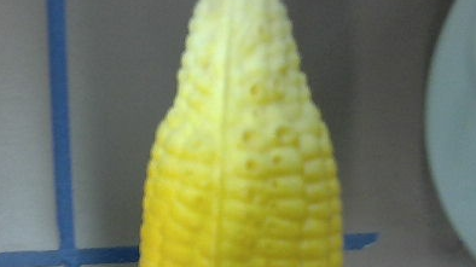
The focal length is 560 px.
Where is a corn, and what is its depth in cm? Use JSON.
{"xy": [241, 236], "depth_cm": 10.9}
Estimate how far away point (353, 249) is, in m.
0.345
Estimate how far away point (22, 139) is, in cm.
32.1
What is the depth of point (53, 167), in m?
0.325
